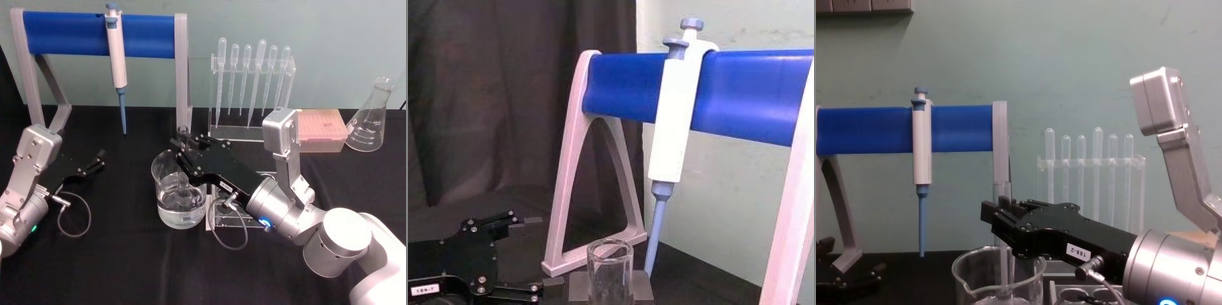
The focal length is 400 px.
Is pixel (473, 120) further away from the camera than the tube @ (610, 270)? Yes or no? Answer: Yes.
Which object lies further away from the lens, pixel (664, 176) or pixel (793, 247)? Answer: pixel (664, 176)
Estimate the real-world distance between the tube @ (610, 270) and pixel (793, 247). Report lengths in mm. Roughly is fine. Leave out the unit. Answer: 183
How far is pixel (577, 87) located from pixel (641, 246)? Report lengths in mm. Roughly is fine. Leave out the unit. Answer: 259
